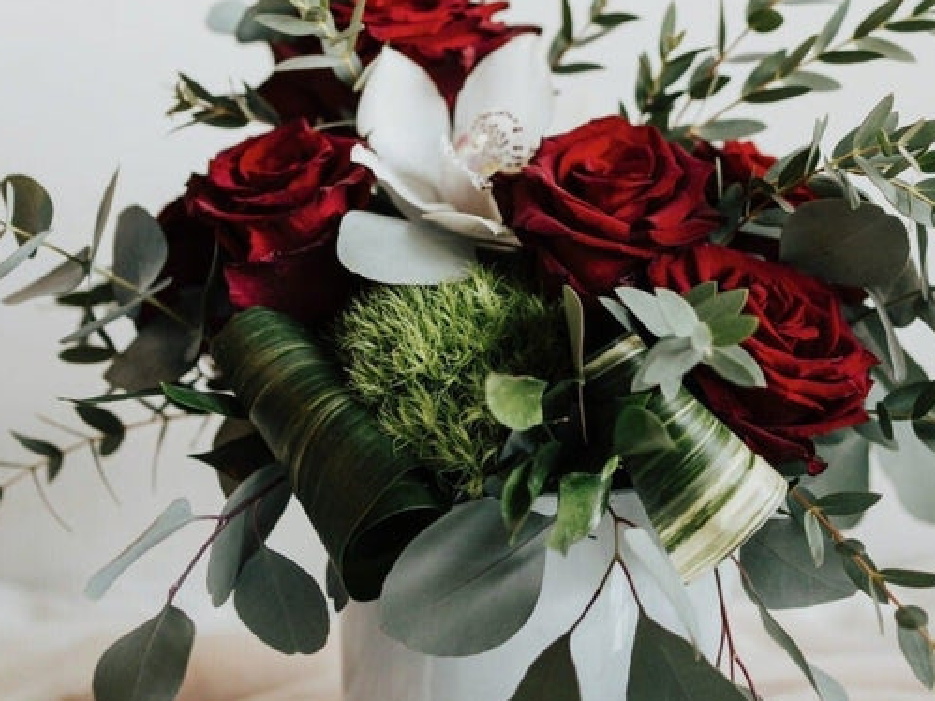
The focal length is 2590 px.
**Question:** Say which is more distant from the camera: the spot at pixel x=711, y=452 or the spot at pixel x=467, y=36. Return JSON.
**Answer:** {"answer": "spot at pixel x=467, y=36"}

**Question:** Please tell me the depth of the dark red rose seen at x=403, y=27 as seen from the camera. Measure in centimeters. Return JSON.
**Answer:** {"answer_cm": 104.0}

**Question:** From the camera, how far is the white orchid seen at x=443, y=160? Measure in centimeters. Return JSON.
**Answer:** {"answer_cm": 101.2}

**Question:** How far away does the spot at pixel x=587, y=413 sit from the point where this was shot? Measure in centimeters. Return JSON.
**Answer:** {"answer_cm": 93.9}

**Question:** Let me check the distance from the white orchid seen at x=443, y=160 to the dark red rose seen at x=403, y=27. Measure in centimeters. Return JSON.
**Answer:** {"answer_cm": 6.2}

